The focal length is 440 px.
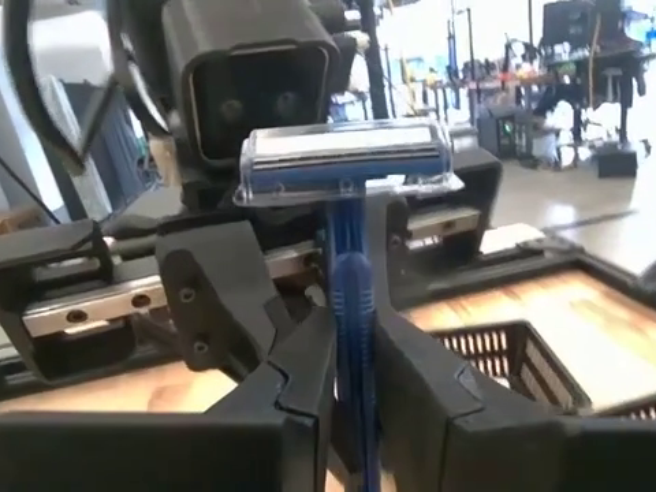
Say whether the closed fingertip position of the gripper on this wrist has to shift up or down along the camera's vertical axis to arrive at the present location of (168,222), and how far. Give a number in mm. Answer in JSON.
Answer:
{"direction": "up", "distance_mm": 27}

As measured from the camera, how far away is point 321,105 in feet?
0.508

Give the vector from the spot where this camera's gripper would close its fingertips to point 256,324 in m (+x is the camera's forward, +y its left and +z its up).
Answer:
(0.016, 0.029, -0.003)

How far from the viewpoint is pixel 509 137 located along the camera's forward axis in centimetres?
454.1

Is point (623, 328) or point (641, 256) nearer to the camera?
point (623, 328)

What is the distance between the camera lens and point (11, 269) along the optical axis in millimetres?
133

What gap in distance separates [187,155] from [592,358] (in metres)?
0.403

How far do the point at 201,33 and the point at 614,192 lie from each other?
3860mm

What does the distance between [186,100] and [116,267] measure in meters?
0.065

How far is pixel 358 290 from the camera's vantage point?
99 millimetres

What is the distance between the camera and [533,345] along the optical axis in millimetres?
361

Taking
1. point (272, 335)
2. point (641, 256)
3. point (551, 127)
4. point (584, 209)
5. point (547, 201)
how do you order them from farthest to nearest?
point (551, 127)
point (547, 201)
point (584, 209)
point (641, 256)
point (272, 335)

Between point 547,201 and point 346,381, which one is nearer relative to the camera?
point 346,381

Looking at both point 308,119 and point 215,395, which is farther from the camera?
point 215,395

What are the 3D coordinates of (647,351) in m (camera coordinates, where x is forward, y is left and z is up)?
(0.399, -0.286, -0.095)

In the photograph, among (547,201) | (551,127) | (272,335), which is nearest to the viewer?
(272,335)

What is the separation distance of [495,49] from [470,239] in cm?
482.4

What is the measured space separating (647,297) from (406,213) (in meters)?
0.434

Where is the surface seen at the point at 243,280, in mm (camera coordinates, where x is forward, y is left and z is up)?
(132, 25, -10)

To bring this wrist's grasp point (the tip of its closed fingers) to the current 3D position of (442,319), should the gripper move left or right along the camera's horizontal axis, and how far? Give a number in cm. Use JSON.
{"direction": "right", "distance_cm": 12.1}

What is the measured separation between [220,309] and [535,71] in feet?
15.805

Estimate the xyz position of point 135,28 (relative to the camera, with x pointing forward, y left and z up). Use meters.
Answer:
(0.176, 0.078, 0.088)

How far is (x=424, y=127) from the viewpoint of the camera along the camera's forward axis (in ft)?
0.301

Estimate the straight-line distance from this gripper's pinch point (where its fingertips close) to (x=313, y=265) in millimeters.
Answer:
61

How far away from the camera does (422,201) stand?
186 millimetres

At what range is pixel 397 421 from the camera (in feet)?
0.277

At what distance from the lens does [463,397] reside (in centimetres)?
6.4
